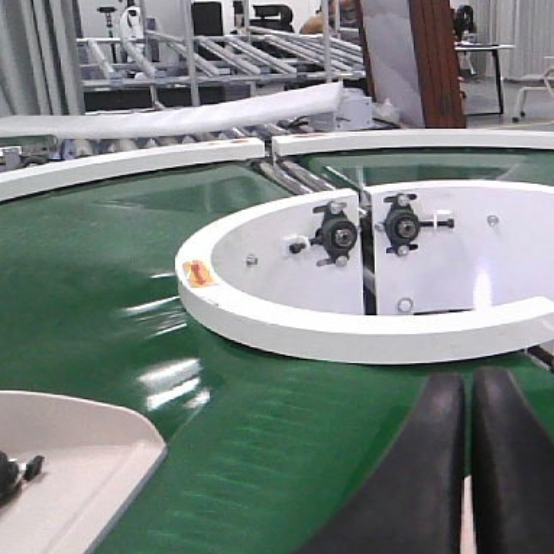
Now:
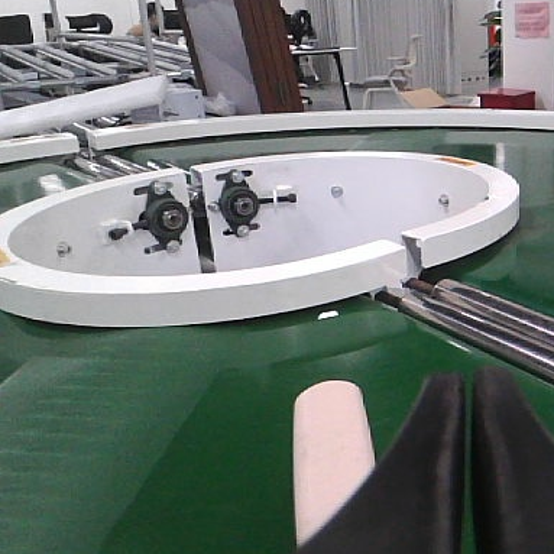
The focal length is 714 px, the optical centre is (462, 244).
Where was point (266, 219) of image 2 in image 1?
[425, 241]
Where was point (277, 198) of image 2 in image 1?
[436, 223]
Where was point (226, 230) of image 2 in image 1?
[388, 249]
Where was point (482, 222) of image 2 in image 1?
out of view
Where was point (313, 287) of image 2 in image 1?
[473, 340]
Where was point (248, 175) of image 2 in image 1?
[412, 199]
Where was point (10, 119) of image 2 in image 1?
[206, 116]
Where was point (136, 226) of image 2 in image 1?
[312, 241]
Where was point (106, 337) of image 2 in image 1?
[290, 366]
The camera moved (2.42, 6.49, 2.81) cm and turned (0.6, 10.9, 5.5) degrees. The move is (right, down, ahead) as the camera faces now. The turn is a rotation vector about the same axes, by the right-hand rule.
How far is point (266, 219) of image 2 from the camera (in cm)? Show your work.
Match in image 1: (425, 241)
Lens distortion: small
Without the rotation = (425, 241) rotated by (-0.6, -10.9, -5.5) degrees = (286, 259)
Shift in y = 259 - 219 = 40 px
Pixels from centre = 259 - 244 = 15 px
Depth = (focal length × move down - pixels from centre × move ahead) / shift = (714 × 6.49 - 15 × 2.81) / 40 = (4633.86 - 42.15) / 40 = 4591.71 / 40 = 114.8 cm
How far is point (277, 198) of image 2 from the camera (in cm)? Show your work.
Match in image 1: (436, 223)
Lens distortion: small
Without the rotation = (436, 223) rotated by (-0.6, -10.9, -5.5) degrees = (296, 239)
Shift in y = 239 - 198 = 41 px
Pixels from centre = 239 - 244 = -5 px
Depth = (focal length × move down - pixels from centre × move ahead) / shift = (714 × 6.49 - (-5) × 2.81) / 41 = (4633.86 - (-14.05)) / 41 = 4647.91 / 41 = 113.4 cm
